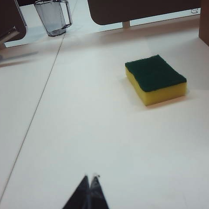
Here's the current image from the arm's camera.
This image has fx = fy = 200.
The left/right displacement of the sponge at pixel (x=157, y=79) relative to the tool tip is 83 mm right.
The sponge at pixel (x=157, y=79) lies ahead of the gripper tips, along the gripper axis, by 233 mm.
